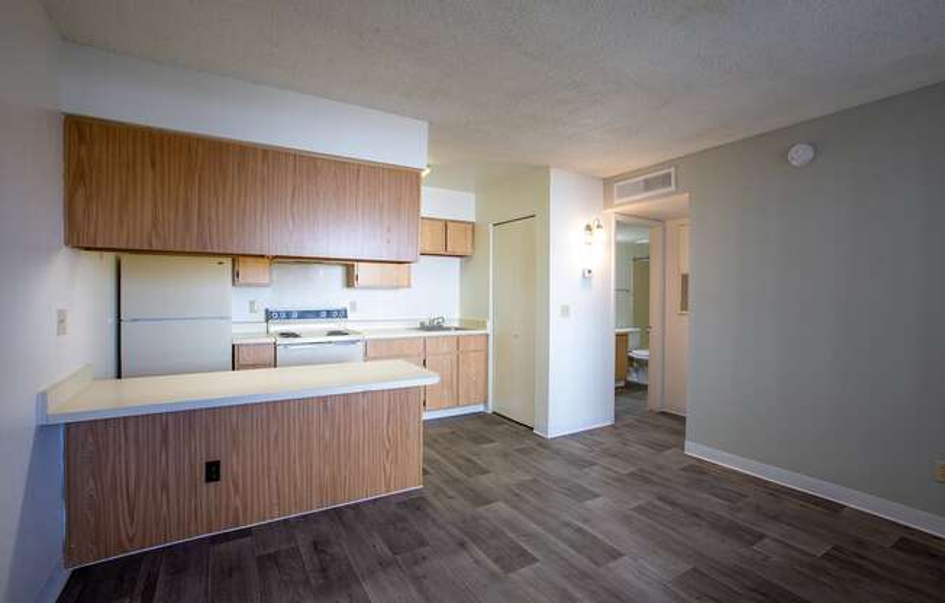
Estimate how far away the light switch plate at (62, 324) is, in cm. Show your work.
Opposite edges: (62, 308), (62, 336)
Physical size: about 12.9 cm
Size in pixels = 336 - 308 = 28 px
Focal length: about 430 px
Distance from the camera = focal length * physical size / size in pixels = 430 * 12.9 / 28 = 198.1 cm
